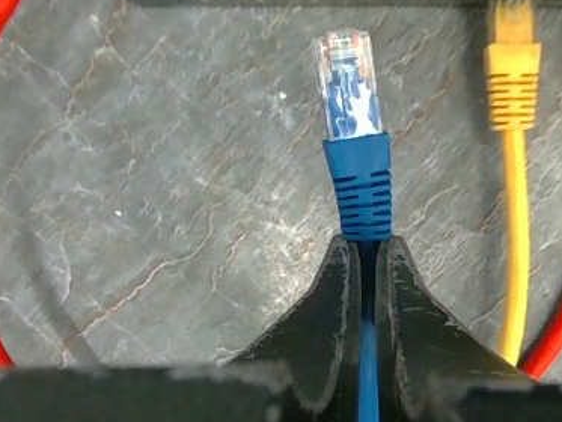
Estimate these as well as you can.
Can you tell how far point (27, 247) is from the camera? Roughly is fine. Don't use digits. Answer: Twenty centimetres.
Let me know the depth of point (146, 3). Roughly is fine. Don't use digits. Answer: Eighteen centimetres.
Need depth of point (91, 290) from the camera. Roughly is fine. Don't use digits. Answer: Twenty centimetres.
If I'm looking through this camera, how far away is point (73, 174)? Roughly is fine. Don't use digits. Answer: Twenty centimetres.
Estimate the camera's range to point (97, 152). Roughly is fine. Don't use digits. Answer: Twenty centimetres.
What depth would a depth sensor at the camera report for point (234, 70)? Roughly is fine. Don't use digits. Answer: Nineteen centimetres.
